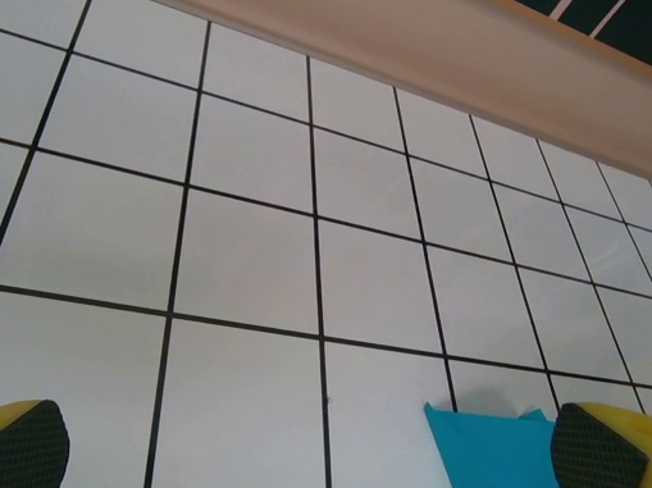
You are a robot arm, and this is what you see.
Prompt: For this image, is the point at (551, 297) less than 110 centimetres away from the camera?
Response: Yes.

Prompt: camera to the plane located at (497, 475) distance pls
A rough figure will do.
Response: It's about 33 centimetres away.

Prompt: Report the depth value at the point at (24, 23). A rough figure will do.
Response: 36 centimetres.

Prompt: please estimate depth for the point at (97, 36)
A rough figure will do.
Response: It's about 39 centimetres away.

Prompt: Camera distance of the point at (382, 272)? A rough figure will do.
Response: It's 39 centimetres away.

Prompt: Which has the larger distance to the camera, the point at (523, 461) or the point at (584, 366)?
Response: I think the point at (584, 366).

